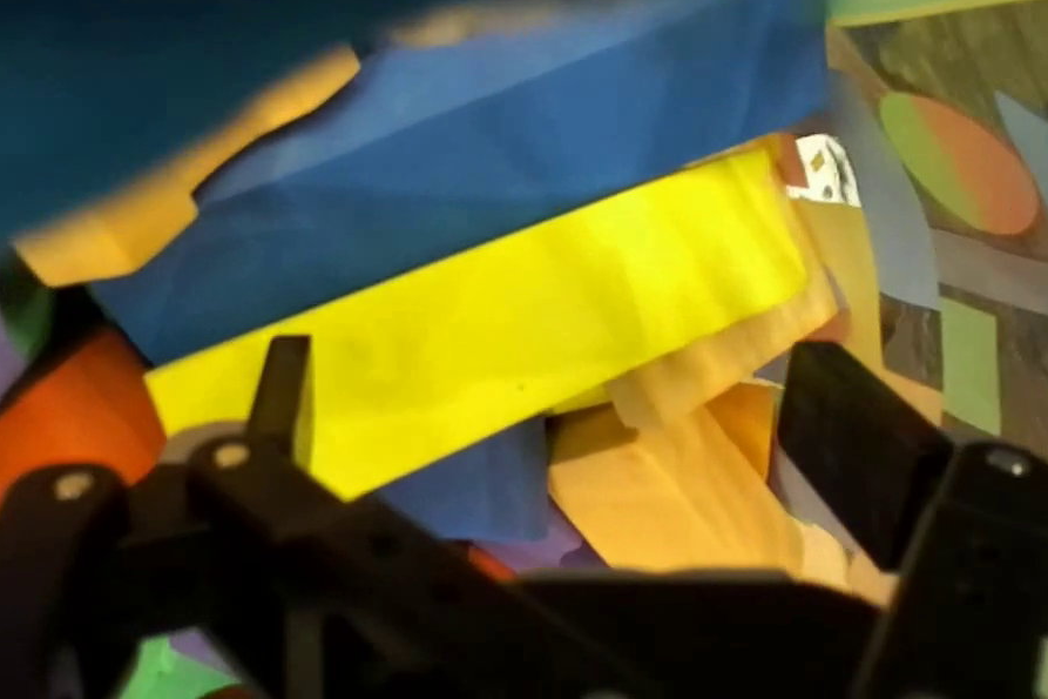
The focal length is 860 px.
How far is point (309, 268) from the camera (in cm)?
19.6
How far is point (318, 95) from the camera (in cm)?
18.9
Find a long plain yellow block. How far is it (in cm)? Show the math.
Pixel: (499, 330)
Edge pixels: (453, 257), (515, 421)
Size in pixels = √((515 − 453)² + (421 − 257)²) = 175 px
Actual size ≈ 3.7 cm
Distance from the camera = focal length × actual size / size in pixels = 860 × 3.7 / 175 = 18.2 cm
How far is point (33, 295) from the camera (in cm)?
18.5
